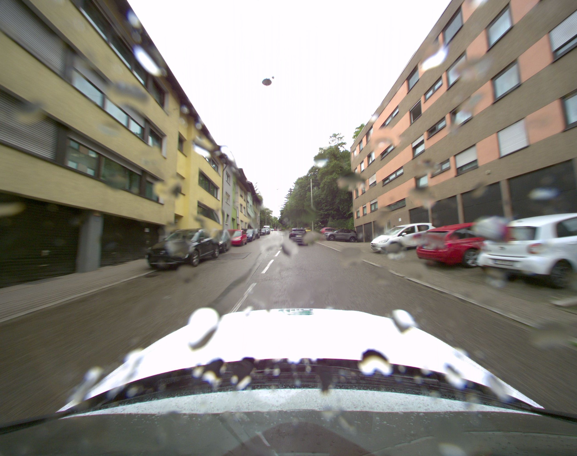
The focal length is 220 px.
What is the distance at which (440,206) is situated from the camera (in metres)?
13.8

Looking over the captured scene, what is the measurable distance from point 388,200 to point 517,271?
1592cm

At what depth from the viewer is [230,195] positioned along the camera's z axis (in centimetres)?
2899

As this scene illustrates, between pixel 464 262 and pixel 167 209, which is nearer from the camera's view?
pixel 464 262

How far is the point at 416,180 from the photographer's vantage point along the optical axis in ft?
53.5

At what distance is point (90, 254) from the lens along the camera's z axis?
8.00m

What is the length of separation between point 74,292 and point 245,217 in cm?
3677

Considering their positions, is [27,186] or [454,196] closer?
[27,186]

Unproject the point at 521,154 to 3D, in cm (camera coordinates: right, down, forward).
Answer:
(973, -303, 918)

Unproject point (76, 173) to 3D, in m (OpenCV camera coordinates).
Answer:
(-7.29, -1.78, 7.29)

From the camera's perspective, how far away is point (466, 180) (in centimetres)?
1187

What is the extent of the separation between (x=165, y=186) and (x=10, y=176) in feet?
24.2

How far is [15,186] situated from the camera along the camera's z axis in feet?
18.4

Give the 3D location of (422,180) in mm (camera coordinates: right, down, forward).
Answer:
(9590, -3386, 15970)

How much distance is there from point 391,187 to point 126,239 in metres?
19.9

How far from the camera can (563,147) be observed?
7797mm

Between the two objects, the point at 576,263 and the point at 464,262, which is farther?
the point at 464,262

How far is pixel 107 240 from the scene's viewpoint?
9188 millimetres

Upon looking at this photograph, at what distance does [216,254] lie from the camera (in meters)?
11.9

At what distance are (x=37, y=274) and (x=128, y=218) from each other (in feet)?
13.3

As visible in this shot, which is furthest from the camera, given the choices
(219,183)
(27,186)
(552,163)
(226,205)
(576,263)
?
(226,205)

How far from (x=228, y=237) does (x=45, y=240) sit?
9.31 m

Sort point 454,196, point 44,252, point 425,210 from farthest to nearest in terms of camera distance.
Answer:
point 425,210 → point 454,196 → point 44,252
